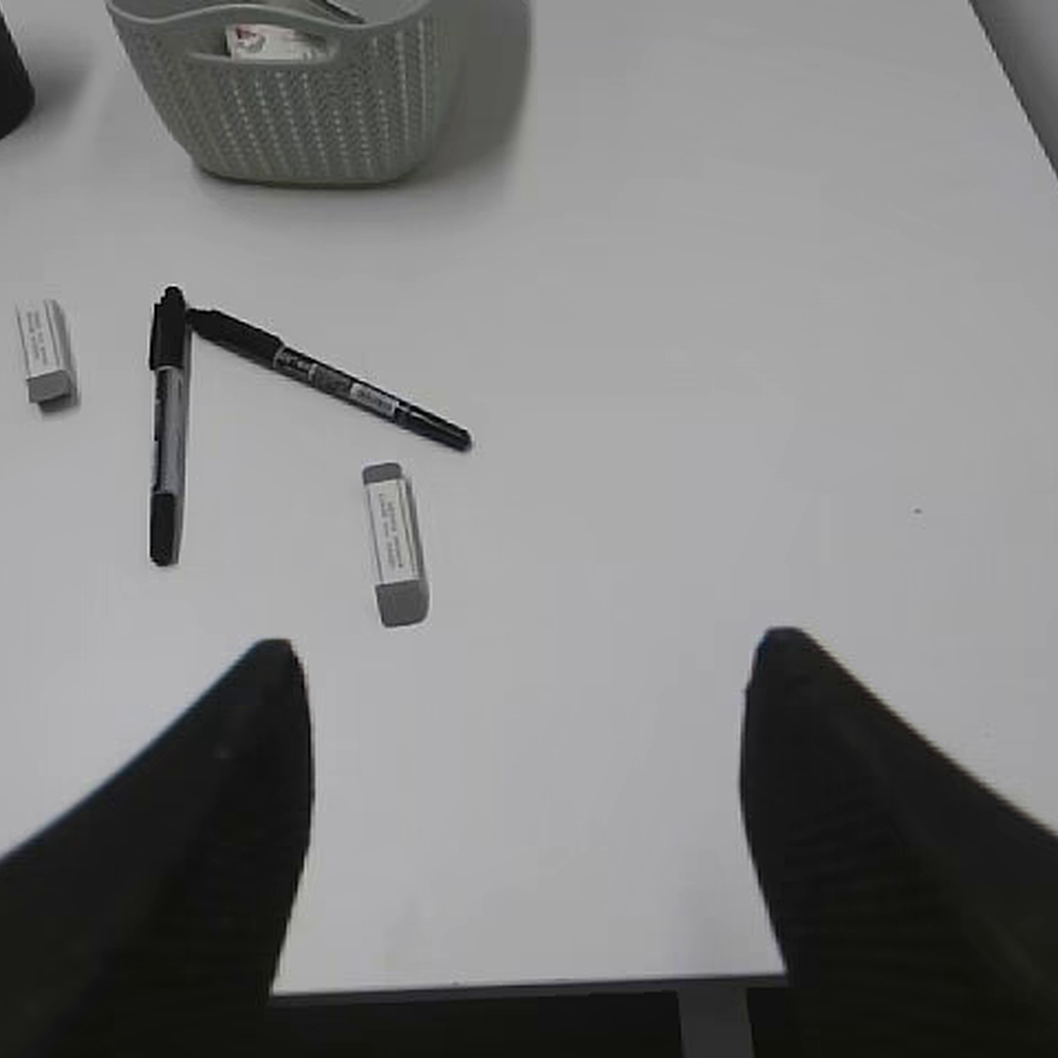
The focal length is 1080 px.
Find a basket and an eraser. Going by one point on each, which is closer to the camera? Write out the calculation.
Basket: at (353, 111), depth ~ 47.8 cm
Eraser: at (402, 589), depth ~ 38.2 cm
Depths: 38.2 < 47.8
Closer: eraser
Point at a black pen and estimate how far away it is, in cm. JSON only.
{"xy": [212, 325], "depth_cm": 46.2}
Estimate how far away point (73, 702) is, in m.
0.368
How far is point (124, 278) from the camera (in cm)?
48.9
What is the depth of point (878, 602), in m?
0.385
